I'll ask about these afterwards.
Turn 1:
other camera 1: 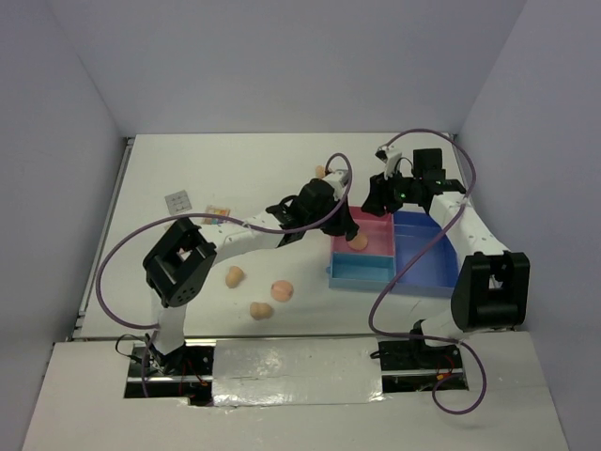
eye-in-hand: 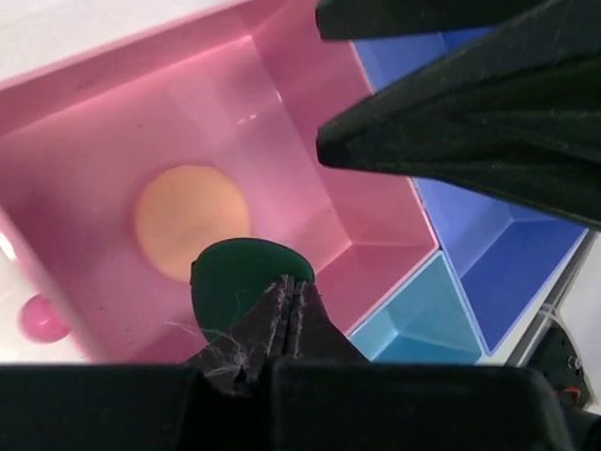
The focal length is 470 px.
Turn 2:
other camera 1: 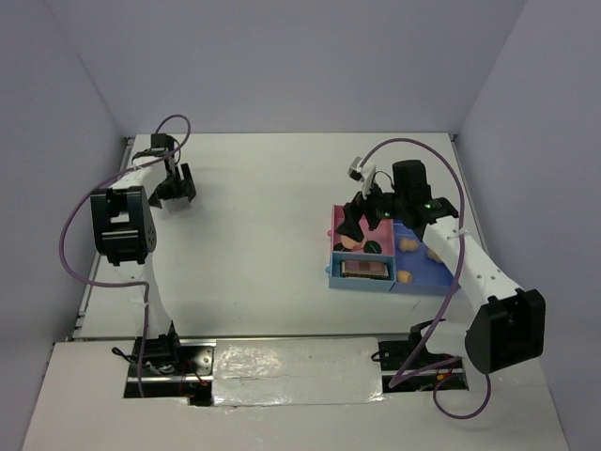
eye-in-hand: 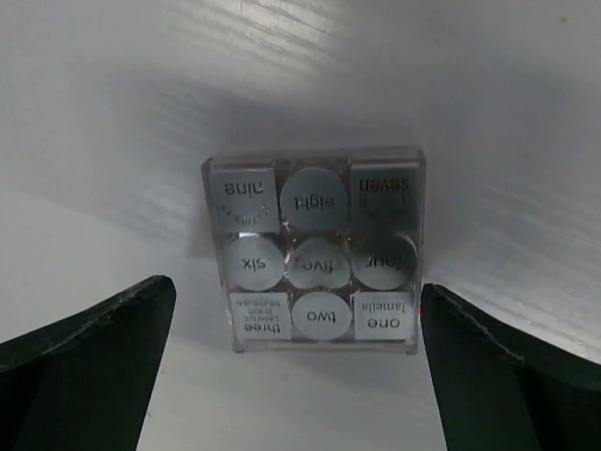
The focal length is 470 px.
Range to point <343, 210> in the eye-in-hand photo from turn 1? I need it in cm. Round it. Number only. 29
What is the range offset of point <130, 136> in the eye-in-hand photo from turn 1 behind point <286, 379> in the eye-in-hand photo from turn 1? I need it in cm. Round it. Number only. 20
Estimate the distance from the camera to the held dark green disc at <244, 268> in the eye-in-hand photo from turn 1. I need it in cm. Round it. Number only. 15
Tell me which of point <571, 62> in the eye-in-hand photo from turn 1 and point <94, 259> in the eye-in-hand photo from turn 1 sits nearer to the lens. point <571, 62> in the eye-in-hand photo from turn 1
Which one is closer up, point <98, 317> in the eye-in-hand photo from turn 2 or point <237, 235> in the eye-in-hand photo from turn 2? point <98, 317> in the eye-in-hand photo from turn 2
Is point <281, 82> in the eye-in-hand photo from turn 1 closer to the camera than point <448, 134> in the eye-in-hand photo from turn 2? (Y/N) N
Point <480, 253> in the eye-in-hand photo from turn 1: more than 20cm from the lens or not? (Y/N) Y
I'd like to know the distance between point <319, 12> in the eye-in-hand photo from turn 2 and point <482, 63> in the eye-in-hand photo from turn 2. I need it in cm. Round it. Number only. 5
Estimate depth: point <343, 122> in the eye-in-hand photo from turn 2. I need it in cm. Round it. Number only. 14
